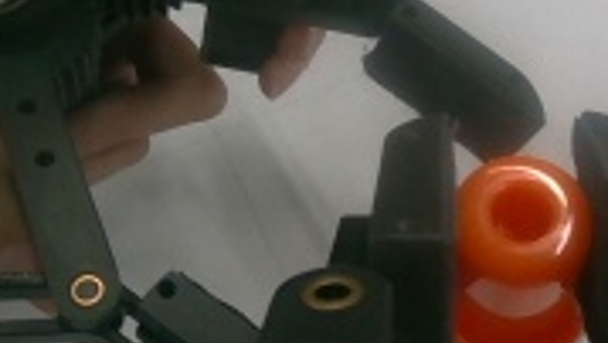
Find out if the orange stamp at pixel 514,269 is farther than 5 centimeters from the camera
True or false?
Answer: True
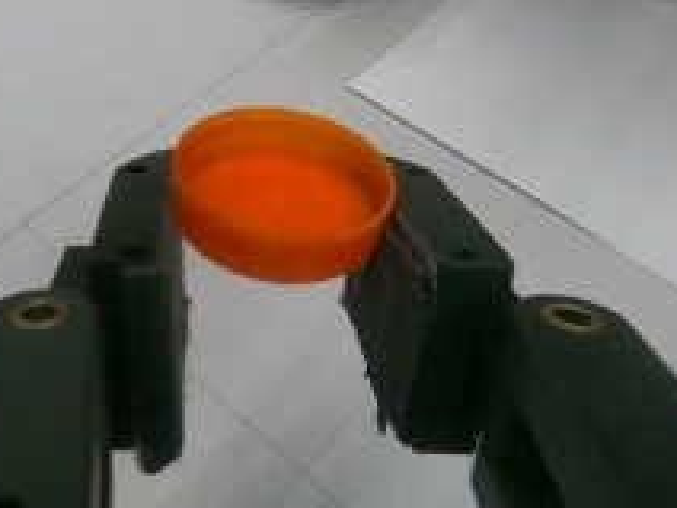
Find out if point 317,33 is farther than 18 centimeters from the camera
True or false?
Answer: True
